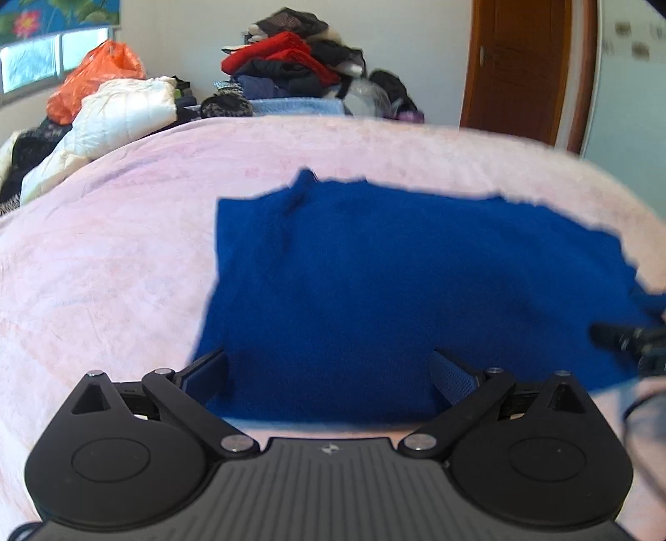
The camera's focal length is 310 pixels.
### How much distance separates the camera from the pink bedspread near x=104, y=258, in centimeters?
It's roughly 23.3 centimeters from the lens.

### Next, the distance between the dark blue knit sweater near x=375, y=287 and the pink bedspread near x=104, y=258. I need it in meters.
My estimate is 0.241 meters.

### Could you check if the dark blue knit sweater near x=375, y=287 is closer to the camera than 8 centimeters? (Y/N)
N.

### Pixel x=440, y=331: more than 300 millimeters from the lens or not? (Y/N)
N.

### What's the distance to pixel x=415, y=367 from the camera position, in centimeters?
Pixel x=415, y=367 sits about 14.5 centimeters away.

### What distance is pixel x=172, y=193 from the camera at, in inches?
Close to 13.2 inches.

